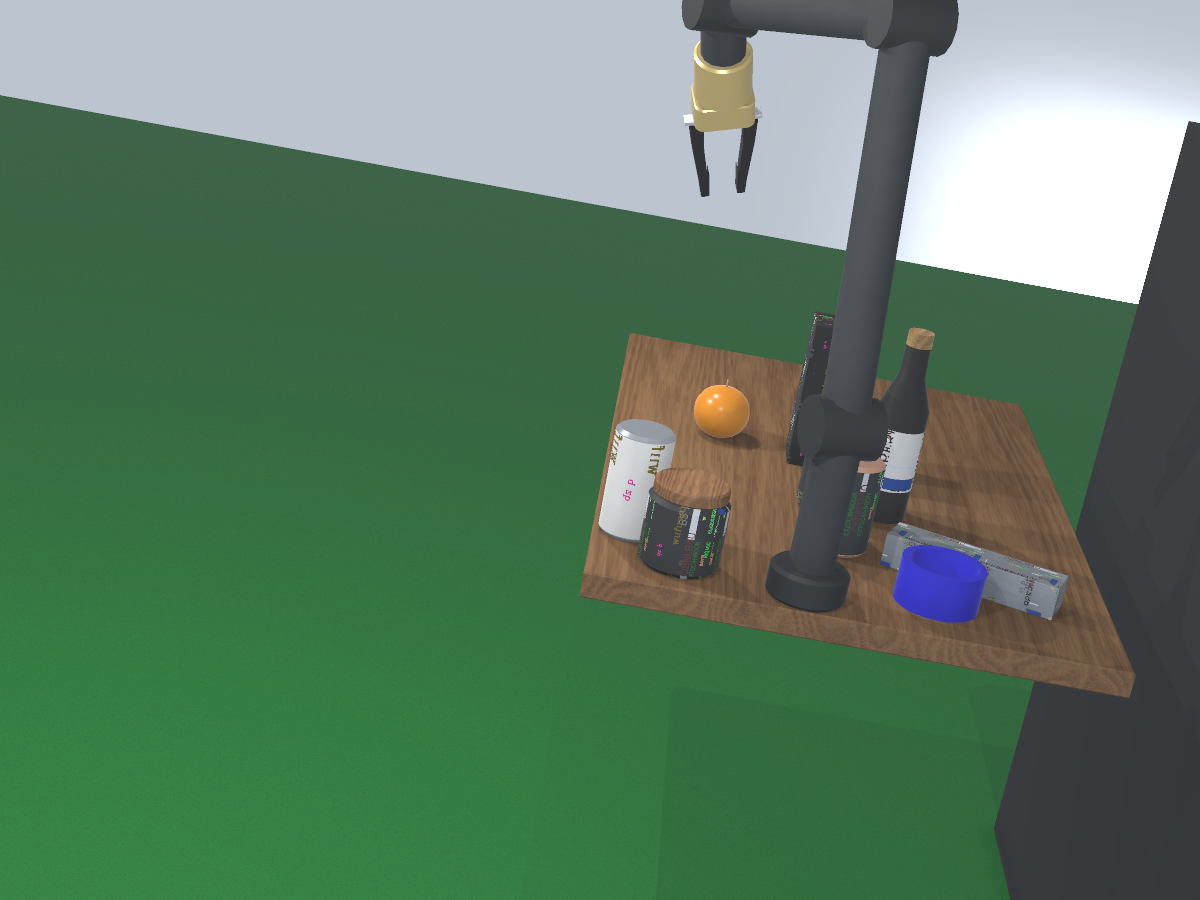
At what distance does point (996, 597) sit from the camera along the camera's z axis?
215.7 cm

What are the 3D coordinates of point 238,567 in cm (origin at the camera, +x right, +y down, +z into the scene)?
(-65.6, 21.3, 356.3)

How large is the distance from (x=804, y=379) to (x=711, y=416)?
0.429ft

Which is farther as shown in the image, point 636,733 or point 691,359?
point 636,733

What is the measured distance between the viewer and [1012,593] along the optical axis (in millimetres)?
2148

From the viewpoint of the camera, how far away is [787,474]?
2.433m

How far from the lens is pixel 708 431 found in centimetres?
249.9

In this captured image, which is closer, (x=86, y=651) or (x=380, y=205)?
(x=86, y=651)

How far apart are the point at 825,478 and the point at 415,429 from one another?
2457mm

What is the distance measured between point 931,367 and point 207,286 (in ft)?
6.634

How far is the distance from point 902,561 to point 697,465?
0.377 metres

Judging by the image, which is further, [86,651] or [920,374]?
[86,651]

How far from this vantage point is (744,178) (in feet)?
7.659

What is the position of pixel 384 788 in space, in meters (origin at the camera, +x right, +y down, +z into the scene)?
(-0.322, 0.506, 2.934)

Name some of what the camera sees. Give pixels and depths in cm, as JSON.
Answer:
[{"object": "can", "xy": [633, 475], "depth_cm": 211.3}, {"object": "jar", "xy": [685, 523], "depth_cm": 204.5}]

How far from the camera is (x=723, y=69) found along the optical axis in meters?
2.160

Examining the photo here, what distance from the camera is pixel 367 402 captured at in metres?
4.498

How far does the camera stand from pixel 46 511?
143.61 inches
